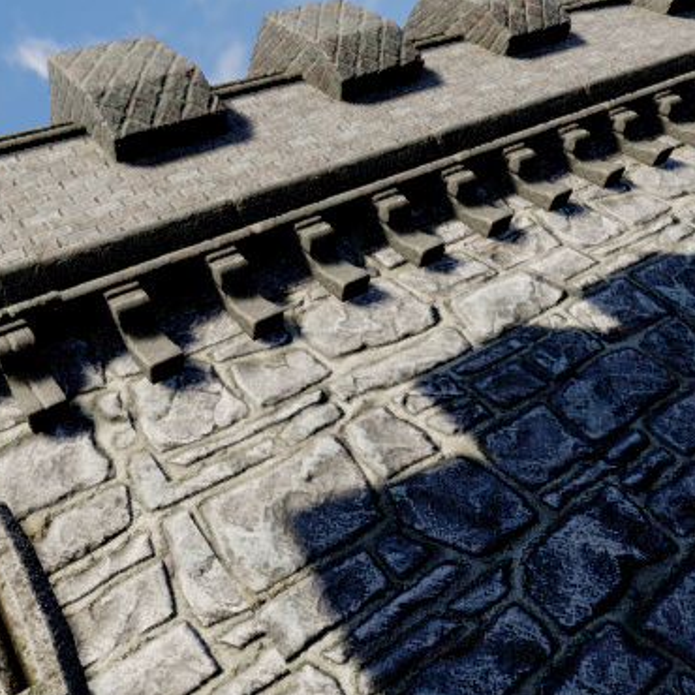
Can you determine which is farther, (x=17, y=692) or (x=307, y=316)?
(x=307, y=316)

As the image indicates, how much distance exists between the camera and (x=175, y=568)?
3.65 metres

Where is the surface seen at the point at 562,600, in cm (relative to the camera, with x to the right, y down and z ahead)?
(133, 162, 402)

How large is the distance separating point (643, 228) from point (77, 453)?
6.48 meters

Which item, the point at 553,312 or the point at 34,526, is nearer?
the point at 34,526

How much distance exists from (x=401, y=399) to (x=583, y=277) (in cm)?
270

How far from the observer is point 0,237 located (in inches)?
196

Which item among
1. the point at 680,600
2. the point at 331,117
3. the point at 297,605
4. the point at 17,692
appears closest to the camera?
the point at 17,692

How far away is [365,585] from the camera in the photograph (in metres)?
3.84

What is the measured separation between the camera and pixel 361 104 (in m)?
7.79

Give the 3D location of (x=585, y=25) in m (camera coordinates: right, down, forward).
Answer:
(3.63, -5.07, 10.71)

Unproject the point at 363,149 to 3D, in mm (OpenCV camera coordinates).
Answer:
(116, -2177, 6963)

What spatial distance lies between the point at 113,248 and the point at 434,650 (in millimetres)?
4032

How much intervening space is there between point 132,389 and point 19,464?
1052 mm

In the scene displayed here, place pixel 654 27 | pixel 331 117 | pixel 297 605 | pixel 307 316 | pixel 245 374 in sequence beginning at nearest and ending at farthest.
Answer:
1. pixel 297 605
2. pixel 245 374
3. pixel 307 316
4. pixel 331 117
5. pixel 654 27

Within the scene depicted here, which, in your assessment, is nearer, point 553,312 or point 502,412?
point 502,412

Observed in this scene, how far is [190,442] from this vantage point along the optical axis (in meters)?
4.40

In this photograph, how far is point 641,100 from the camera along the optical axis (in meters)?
9.06

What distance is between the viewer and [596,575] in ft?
13.7

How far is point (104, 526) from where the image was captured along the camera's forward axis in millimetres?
3756

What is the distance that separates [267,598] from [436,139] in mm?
5535

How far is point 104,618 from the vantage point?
11.0ft

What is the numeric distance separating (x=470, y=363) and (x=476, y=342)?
0.93 ft
